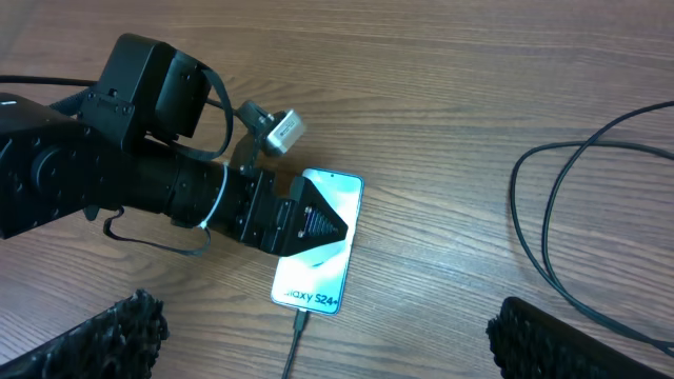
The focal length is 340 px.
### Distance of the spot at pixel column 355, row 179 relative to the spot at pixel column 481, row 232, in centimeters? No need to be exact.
I'd say 15 centimeters.

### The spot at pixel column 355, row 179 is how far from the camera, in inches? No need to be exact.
16 inches.

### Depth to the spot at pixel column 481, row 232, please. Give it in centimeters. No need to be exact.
It's 36 centimeters away.

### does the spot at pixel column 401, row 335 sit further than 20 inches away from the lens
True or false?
False

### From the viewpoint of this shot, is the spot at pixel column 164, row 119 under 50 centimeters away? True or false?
True

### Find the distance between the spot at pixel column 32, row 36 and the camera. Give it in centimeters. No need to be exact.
I'd say 66 centimeters.

